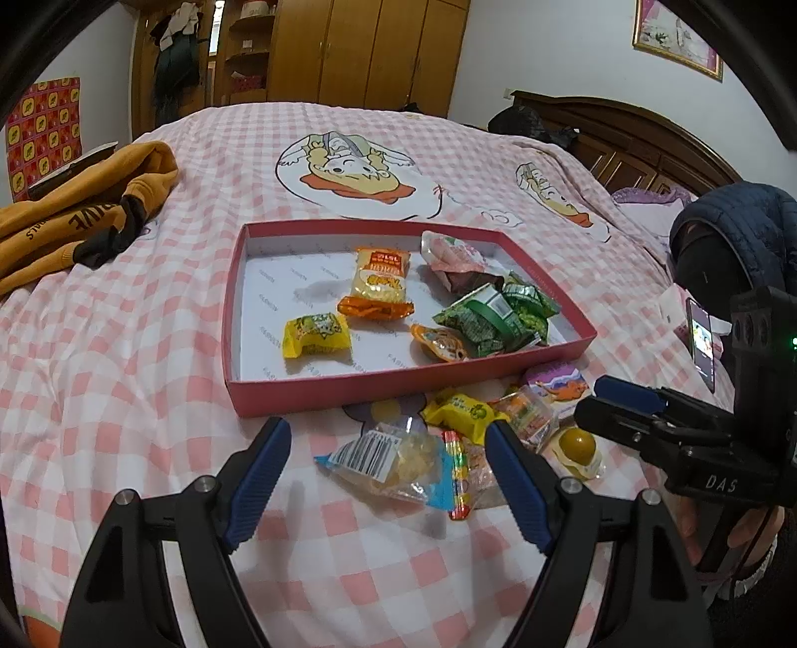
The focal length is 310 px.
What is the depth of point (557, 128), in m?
1.260
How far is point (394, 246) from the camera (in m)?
0.297
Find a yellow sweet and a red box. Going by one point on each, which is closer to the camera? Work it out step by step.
Yellow sweet: pixel (316, 334), depth ~ 17.9 cm
Red box: pixel (319, 392), depth ~ 14.9 cm
Depths: 14.9 < 17.9
Closer to the camera: red box
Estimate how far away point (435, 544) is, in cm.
12.2
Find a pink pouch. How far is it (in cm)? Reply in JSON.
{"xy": [451, 251], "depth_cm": 24.2}
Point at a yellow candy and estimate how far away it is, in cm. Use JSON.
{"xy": [460, 406], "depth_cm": 16.5}
